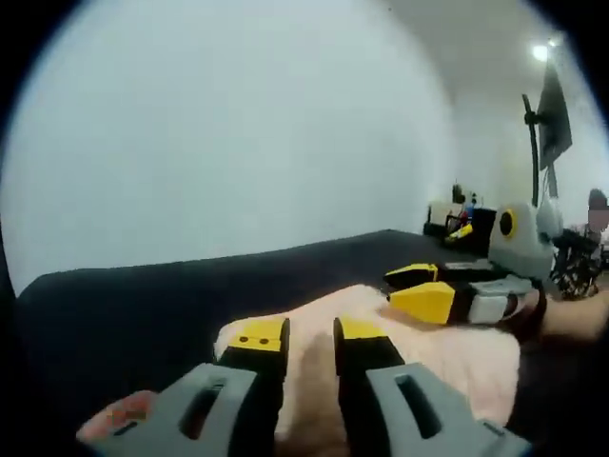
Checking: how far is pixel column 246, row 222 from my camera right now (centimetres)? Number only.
42.2
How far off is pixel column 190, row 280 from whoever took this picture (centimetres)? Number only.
26.5
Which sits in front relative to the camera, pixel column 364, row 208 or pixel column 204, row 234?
pixel column 204, row 234
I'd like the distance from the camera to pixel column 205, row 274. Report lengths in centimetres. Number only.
29.4
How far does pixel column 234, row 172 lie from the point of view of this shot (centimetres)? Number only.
38.4
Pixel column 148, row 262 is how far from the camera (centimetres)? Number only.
29.1
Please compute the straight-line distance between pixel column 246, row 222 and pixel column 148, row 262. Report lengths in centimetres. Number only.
22.9
